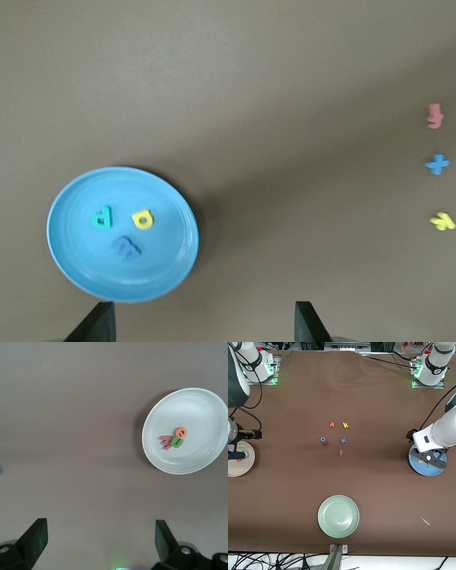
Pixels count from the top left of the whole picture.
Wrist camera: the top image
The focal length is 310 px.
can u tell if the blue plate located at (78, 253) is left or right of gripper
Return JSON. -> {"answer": "left"}
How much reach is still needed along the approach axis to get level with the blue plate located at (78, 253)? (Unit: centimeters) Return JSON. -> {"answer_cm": 25.1}
